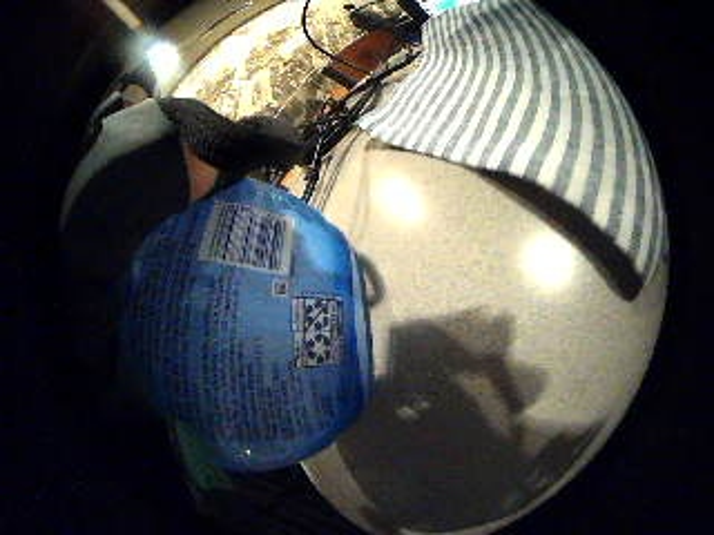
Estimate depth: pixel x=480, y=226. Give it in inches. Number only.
2.4
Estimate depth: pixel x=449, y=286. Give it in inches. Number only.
2.6
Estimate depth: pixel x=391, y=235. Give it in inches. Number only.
3.7
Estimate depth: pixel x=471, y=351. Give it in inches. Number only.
2.0
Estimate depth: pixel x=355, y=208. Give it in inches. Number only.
4.8
